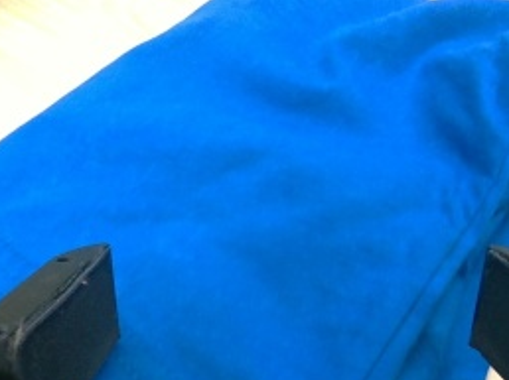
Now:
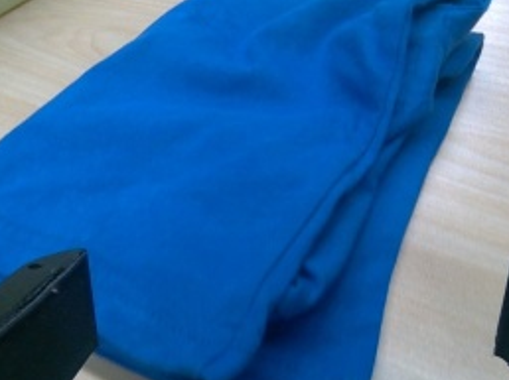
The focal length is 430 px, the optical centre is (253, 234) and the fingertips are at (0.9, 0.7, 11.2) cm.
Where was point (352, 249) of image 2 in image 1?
[441, 365]
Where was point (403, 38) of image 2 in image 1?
out of view
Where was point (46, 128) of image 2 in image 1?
[64, 127]
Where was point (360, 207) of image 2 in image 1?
[452, 304]
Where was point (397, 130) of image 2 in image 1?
[506, 204]
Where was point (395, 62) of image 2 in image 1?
out of view
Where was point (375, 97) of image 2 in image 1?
[488, 158]
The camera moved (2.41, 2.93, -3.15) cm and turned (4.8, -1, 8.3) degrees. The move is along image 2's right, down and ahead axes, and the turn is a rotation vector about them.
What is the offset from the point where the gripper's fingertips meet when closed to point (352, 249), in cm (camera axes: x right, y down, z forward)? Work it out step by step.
Same point in image 1: (441, 365)
Lens distortion: small
Without the rotation = (441, 365) rotated by (-4.8, 1, -8.3) degrees = (476, 376)
Parallax in y = 376 − 249 = 127 px
Pixels from centre = 376 − 234 = 142 px
Depth = (focal length × move down − pixels from centre × move ahead) ÷ parallax = (430 × 2.93 − 142 × (-3.15)) ÷ 127 = (1259.9 − (-447.3)) ÷ 127 = 1707.2 ÷ 127 = 13.4 cm
Right of the camera = (x − centre x) × depth ÷ focal length = (352 − 253) × 13.4 ÷ 430 = 3.1 cm
Down from the camera = (y − centre y) × depth ÷ focal length = (249 − 234) × 13.4 ÷ 430 = 0.5 cm
From the fingertips = (right, down, depth) − fingertips = (3.1, 0.5, 13.4) − (0.9, 0.7, 11.2) = (2.2, -0.2, 2.2) cm
Would closing now pinch that exact spot? no
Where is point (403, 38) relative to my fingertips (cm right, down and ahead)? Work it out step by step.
Same point in image 1: out of view, so can't triangulate
Estimated depth ≈ 16.2 cm
Right of the camera = (x − centre x) × depth ÷ focal length = (403 − 253) × 16.2 ÷ 430 = 5.7 cm
Down from the camera = (y − centre y) × depth ÷ focal length = (38 − 234) × 16.2 ÷ 430 = -7.4 cm
From the fingertips = (right, down, depth) − fingertips = (5.7, -7.4, 16.2) − (0.9, 0.7, 11.2) = (4.8, -8.1, 5.0) cm
Would closing now pinch that exact spot? no
